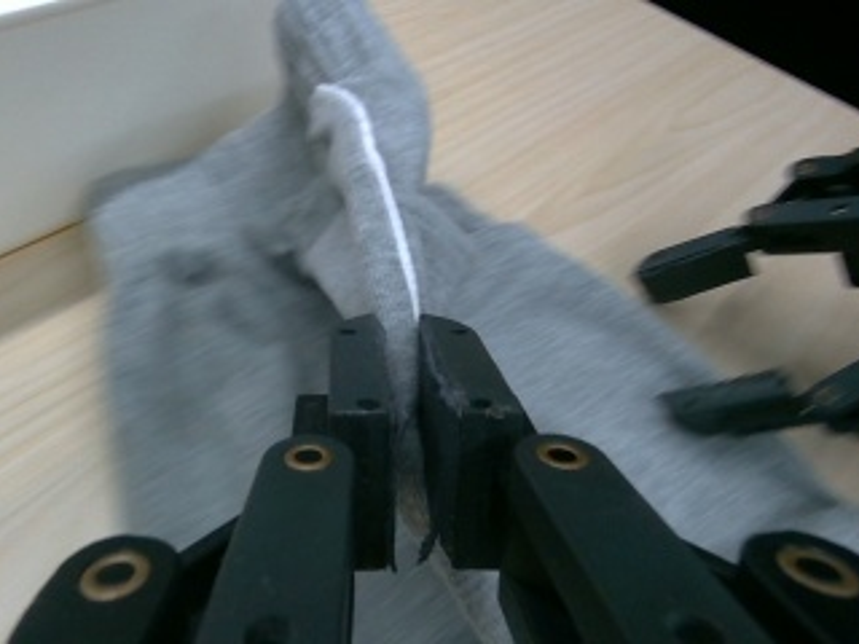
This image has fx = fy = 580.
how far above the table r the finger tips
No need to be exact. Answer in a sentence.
The drop is 9cm.

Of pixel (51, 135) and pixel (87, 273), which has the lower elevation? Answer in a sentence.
Pixel (87, 273) is lower.

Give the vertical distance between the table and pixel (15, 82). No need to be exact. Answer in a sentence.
Its height is 7cm.

